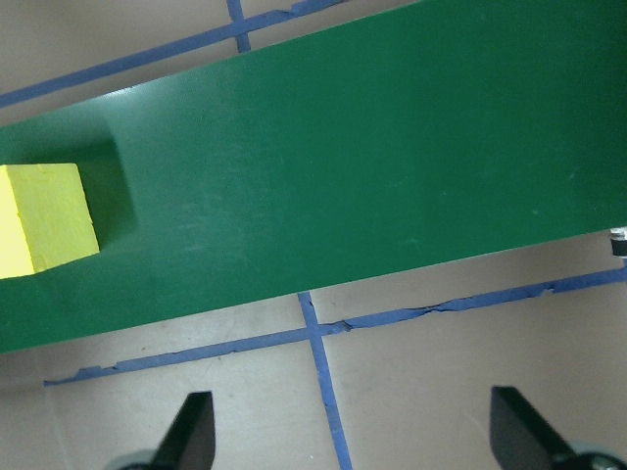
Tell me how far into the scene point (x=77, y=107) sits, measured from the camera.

29.3 cm.

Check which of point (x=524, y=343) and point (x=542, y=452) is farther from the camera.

Point (x=524, y=343).

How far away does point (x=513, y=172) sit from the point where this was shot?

26.3 cm.

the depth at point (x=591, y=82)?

25.3 cm.

